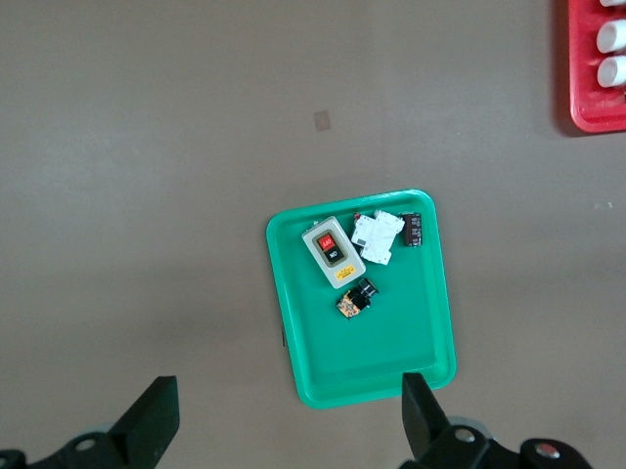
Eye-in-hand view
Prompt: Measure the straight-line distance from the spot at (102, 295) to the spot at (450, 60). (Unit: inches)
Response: about 26.3 in

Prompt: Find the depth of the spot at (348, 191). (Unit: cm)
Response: about 60.1 cm

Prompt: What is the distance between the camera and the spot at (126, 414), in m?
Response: about 0.119 m

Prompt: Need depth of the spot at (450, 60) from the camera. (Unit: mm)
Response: about 575 mm

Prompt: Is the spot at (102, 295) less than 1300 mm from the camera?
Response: yes

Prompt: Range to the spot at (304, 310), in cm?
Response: about 62.5 cm

